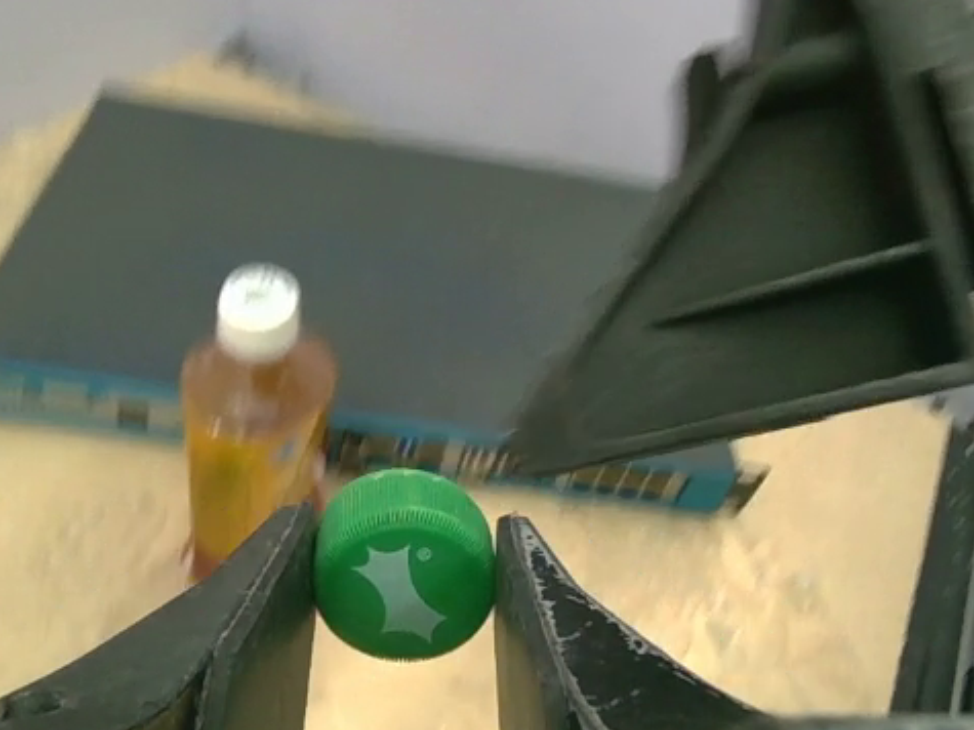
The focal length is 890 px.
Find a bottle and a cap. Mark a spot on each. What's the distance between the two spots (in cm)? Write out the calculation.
Bottle: at (263, 374), depth: about 34.5 cm
Cap: at (407, 542), depth: about 13.2 cm
Difference in the image plane: about 7.2 cm
Depth difference = 34.5 - 13.2 = 21.3 cm
Straight-line distance = sqrt(difference in the image plane^2 + depth difference^2) = sqrt(7.2^2 + 21.3^2) = 22.5 cm
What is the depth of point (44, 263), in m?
0.519
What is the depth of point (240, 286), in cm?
33.9
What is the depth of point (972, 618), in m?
0.521
